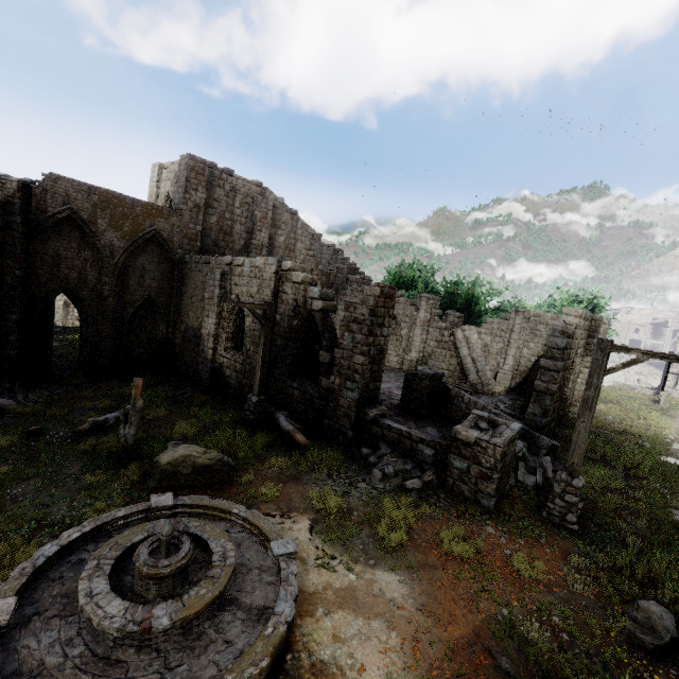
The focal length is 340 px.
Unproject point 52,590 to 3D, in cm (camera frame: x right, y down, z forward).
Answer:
(-410, 358, 485)

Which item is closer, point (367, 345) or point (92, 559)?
point (92, 559)

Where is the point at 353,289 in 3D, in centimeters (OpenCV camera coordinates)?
(128, -452, 3044)

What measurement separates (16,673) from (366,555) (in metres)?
5.09

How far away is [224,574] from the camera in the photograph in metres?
5.07

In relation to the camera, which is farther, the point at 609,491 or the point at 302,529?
the point at 609,491

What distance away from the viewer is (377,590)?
19.5ft

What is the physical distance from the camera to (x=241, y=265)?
16781mm

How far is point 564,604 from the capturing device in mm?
6203

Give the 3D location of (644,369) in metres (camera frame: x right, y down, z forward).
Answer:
(49.81, 4.94, 55.44)

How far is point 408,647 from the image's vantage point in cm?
502

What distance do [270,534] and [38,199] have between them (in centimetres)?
1831

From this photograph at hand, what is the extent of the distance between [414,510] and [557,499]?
377 centimetres

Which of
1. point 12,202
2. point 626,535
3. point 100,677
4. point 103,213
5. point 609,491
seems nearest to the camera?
point 100,677

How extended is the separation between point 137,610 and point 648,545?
1031 cm

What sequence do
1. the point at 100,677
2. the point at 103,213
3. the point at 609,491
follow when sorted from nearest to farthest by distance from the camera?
the point at 100,677 → the point at 609,491 → the point at 103,213

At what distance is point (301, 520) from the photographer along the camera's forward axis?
7555 millimetres

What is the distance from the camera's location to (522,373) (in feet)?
84.9

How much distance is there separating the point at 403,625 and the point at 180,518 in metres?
4.15

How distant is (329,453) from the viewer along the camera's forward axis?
1012 cm

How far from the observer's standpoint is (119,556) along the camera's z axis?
5.16m

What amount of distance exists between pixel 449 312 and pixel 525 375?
7.73m
